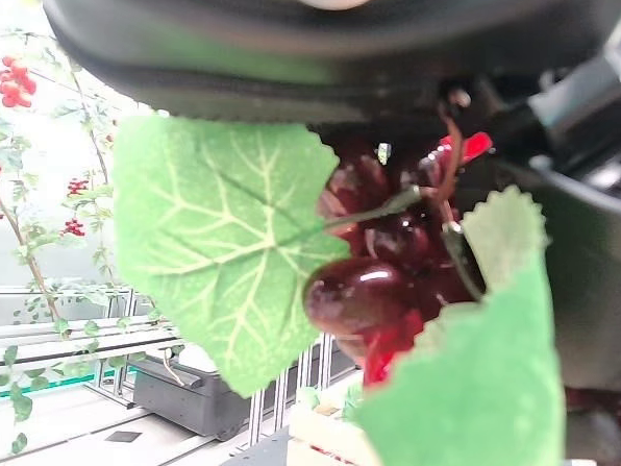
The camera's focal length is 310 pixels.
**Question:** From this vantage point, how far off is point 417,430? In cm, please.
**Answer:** 6.6 cm

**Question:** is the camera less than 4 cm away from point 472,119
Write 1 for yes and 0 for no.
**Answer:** 0

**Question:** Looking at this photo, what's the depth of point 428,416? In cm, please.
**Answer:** 6.6 cm

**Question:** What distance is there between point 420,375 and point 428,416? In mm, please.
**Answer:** 8 mm

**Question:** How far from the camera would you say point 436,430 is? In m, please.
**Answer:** 0.065 m

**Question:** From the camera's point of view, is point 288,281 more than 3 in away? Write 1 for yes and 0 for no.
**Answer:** 1

